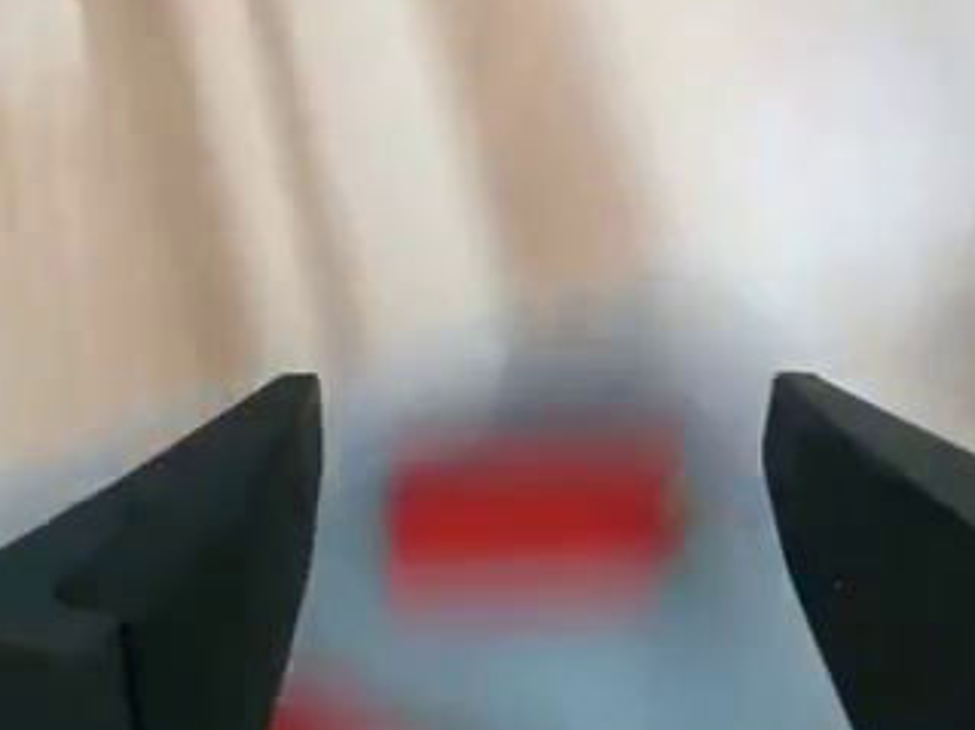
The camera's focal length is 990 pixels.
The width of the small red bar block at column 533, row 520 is 1.5 inches.
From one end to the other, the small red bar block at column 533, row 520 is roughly 2.5 inches.
